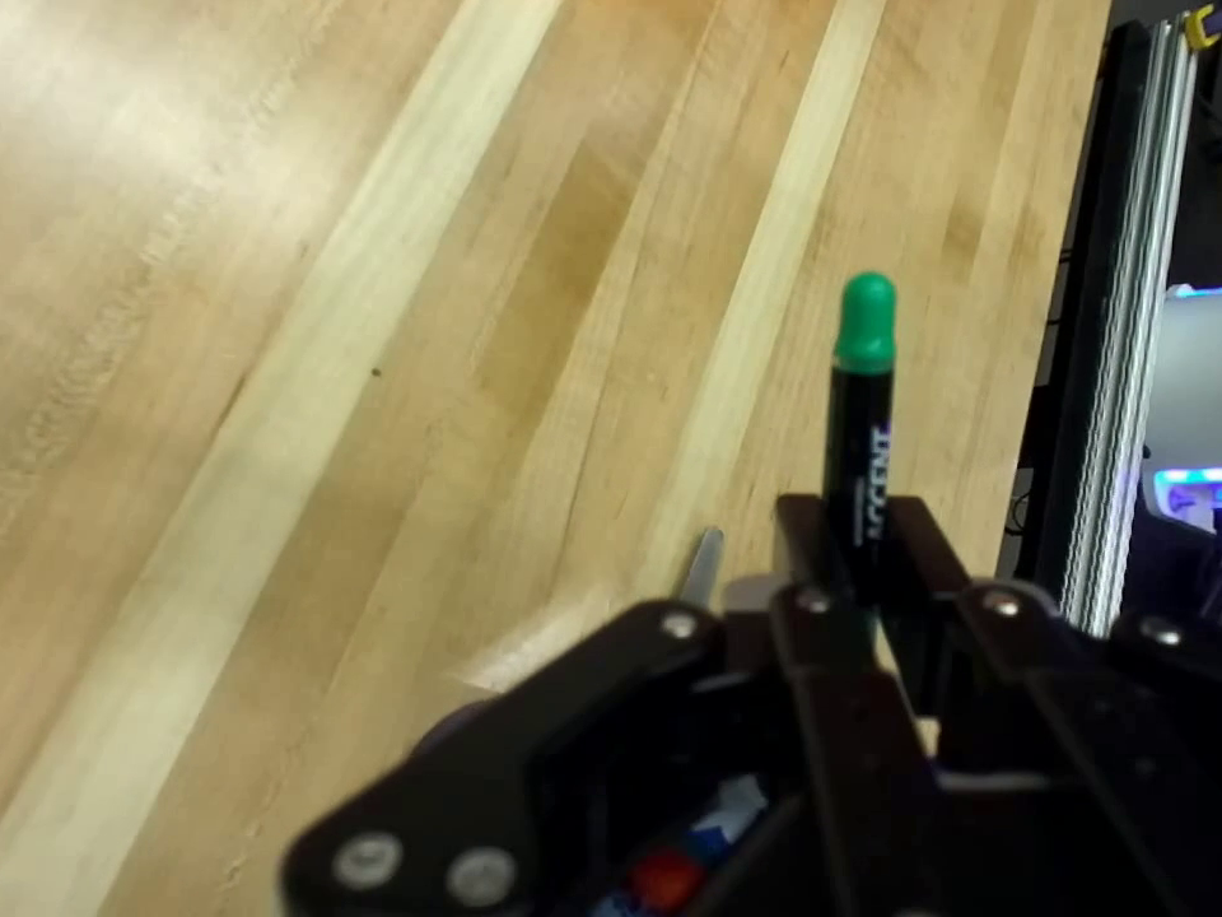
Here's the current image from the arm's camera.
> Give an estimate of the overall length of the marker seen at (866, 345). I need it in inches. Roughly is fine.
around 2 in
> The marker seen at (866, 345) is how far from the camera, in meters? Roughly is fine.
around 0.15 m
